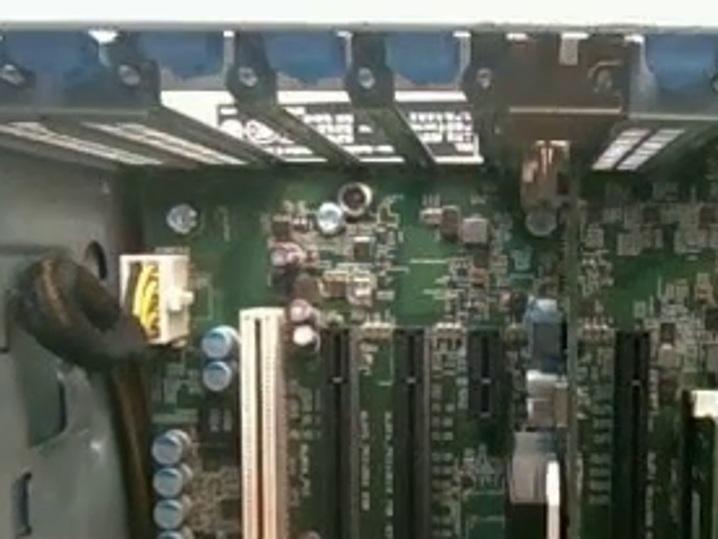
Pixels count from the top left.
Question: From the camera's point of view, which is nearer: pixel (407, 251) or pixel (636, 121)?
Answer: pixel (636, 121)

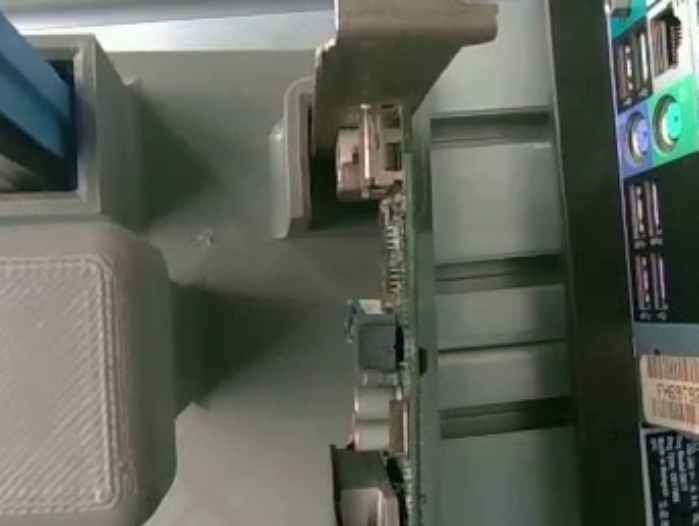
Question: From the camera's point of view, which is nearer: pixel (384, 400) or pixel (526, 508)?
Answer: pixel (384, 400)

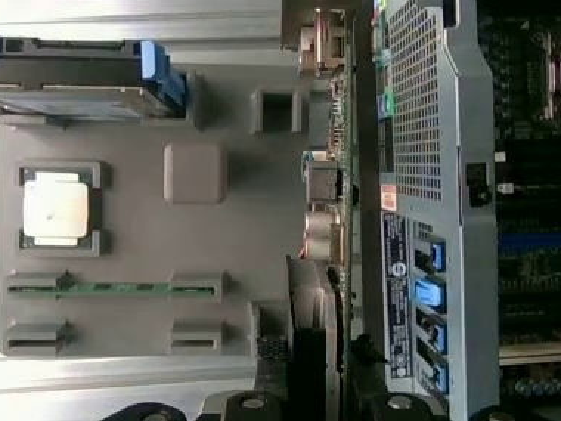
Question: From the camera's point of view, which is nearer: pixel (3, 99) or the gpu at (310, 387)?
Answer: gpu at (310, 387)

